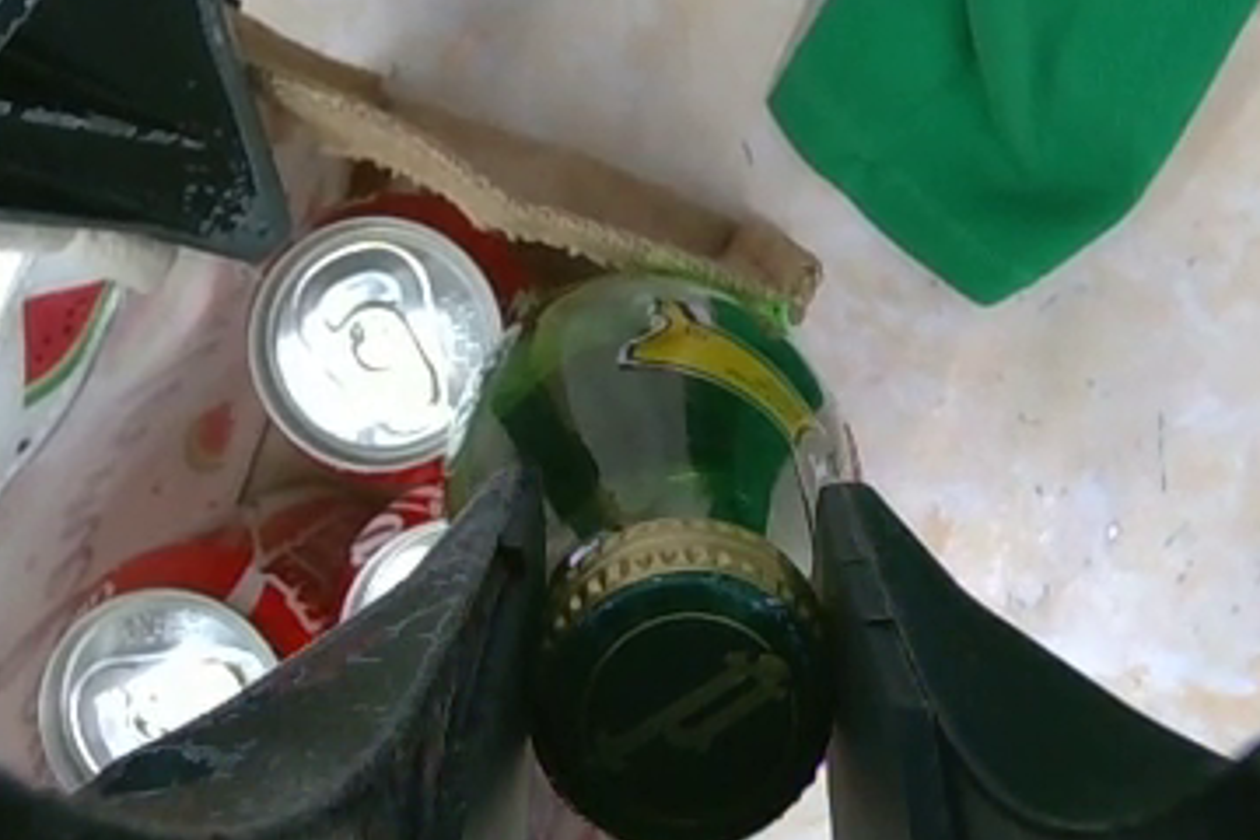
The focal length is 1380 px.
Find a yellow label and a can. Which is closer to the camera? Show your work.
Yellow label: pixel (680, 344), depth ~ 16.3 cm
Can: pixel (145, 663), depth ~ 29.2 cm
Comparison: 16.3 < 29.2
Closer: yellow label
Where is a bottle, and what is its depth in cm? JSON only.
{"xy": [673, 425], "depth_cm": 15.2}
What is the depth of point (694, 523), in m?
0.12
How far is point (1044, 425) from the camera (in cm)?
41.1
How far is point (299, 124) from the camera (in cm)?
27.1
